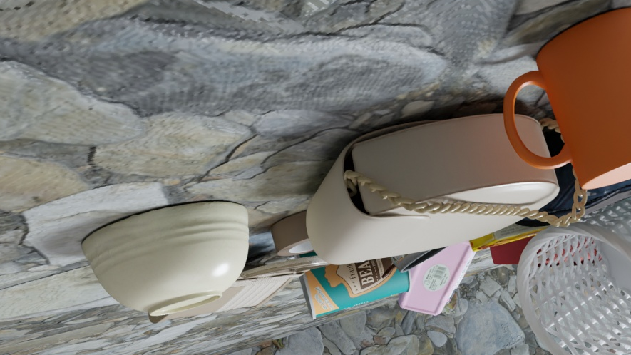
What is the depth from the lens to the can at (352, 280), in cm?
93.2
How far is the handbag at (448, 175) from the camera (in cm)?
58.9
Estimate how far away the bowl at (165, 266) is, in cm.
60.2
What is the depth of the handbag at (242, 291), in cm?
78.9
